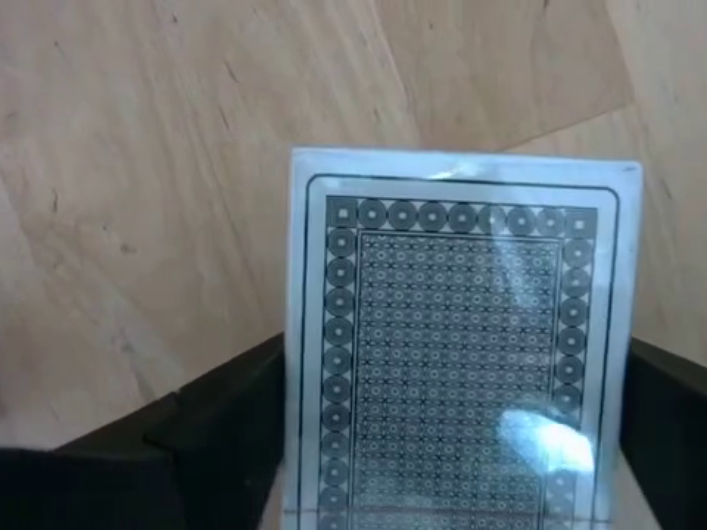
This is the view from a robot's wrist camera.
viewer distance to the card pack at <458, 367> (centimetres): 8.7
viewer distance to the spot at <3, 228> (centimetres): 11.2
straight-line distance the spot at <262, 230> to the card pack at <458, 367> (centimetres): 5.1
the spot at <262, 230> depth value (centimetres): 10.6
the spot at <654, 386> or the spot at <105, 359> in front: spot at <654, 386>
